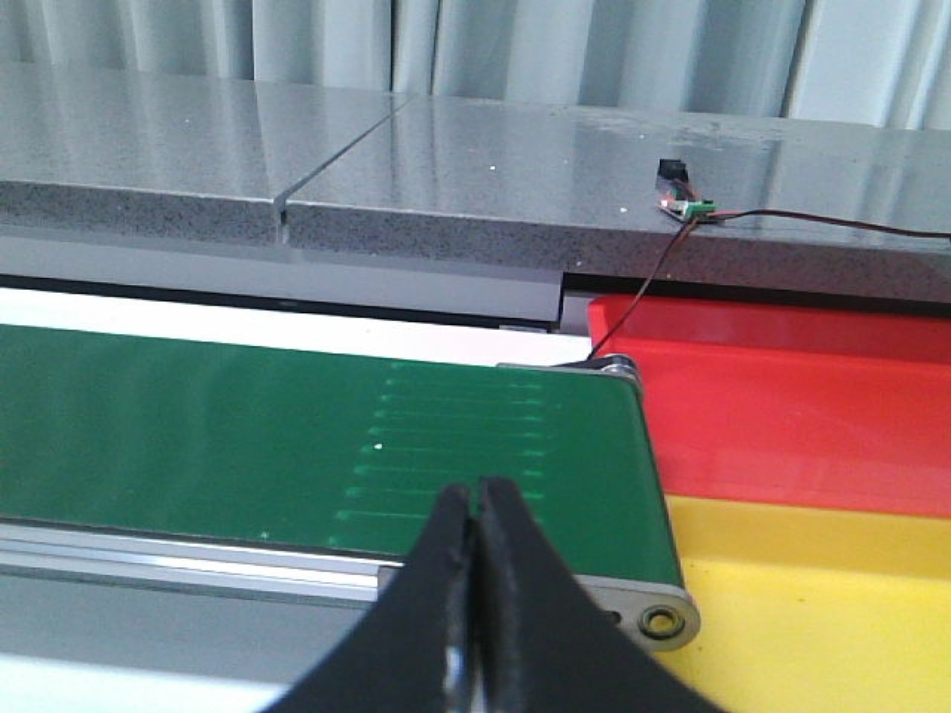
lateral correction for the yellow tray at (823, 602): Right 16.1 centimeters
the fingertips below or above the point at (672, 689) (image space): Above
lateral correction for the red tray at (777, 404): Right 20.8 centimeters
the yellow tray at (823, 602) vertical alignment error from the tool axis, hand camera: Down 16.6 centimeters
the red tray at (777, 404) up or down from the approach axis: Down
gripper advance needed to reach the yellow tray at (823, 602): 18.4 centimeters
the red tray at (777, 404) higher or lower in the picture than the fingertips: Higher
